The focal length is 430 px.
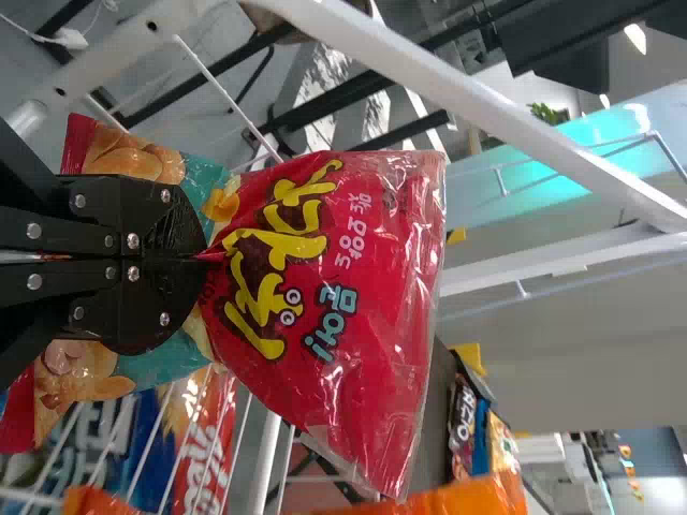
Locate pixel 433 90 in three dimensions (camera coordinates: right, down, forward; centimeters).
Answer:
(4.2, -8.3, 21.1)

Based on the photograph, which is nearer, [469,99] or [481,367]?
[469,99]

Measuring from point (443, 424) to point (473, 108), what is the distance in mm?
1130

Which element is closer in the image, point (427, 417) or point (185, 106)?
point (427, 417)

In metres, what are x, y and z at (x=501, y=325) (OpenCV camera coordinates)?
(0.565, 0.261, 1.555)

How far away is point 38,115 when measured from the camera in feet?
0.768

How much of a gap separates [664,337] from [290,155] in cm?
184.2

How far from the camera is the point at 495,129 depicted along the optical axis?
0.222 m

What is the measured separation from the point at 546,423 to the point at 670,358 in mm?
622

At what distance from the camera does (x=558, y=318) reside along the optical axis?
1463 millimetres

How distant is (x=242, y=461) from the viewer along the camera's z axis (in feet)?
1.076

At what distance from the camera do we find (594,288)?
1.436m

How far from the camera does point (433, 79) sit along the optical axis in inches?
8.14

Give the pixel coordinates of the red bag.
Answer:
[354, 258]

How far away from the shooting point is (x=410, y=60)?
0.200 metres

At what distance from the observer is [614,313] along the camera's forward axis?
1375 millimetres

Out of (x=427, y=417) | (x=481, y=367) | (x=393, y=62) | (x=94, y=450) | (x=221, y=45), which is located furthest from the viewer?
(x=221, y=45)

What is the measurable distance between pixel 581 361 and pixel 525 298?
0.286 meters
